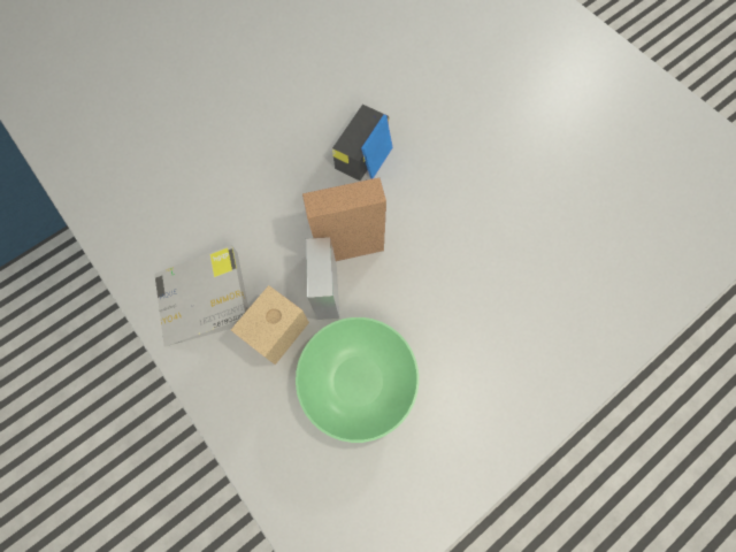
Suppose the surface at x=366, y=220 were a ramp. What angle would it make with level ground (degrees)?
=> about 90°
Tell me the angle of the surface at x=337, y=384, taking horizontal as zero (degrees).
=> about 2°
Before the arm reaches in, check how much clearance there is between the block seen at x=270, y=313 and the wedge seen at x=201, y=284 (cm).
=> about 0.9 cm
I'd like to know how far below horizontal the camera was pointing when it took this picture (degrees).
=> about 71°
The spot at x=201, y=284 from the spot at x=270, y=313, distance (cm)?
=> about 13.4 cm
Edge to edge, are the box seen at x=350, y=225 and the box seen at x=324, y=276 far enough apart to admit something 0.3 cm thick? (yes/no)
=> yes
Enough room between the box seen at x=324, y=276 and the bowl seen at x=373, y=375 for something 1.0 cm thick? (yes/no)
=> yes
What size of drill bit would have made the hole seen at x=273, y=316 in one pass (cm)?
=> about 2.1 cm
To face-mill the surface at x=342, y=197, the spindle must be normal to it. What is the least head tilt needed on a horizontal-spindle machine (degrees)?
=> about 90°
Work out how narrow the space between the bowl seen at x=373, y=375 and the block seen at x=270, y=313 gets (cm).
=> about 2.8 cm
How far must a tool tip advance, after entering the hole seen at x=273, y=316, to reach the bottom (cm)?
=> about 0.7 cm
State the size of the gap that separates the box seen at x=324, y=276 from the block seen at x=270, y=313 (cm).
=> about 1.3 cm
